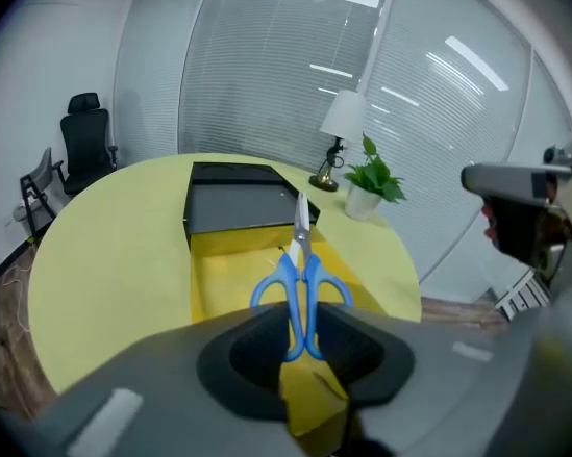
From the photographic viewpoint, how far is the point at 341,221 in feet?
1.375

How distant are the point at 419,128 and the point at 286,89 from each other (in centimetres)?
72.2

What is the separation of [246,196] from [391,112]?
0.832 metres

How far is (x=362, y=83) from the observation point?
52.8 centimetres

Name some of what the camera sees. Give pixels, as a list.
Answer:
- scissors [300,270]

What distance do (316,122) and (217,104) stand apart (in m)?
0.595

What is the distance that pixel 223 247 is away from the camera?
0.724ft

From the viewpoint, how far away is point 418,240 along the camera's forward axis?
888 mm

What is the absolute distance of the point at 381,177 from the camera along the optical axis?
368mm

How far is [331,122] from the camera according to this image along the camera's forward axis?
1.535ft

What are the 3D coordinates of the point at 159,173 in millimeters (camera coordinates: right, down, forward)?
(-418, -178, 430)

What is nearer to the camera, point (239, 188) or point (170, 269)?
point (170, 269)

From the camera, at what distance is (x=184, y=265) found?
0.211 metres

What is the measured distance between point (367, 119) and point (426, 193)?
1.837 ft

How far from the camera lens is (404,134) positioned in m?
0.603

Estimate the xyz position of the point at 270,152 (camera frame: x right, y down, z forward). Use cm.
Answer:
(-9.4, -43.5, 84.4)

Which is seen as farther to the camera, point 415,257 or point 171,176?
point 415,257

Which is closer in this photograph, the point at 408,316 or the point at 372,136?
the point at 408,316
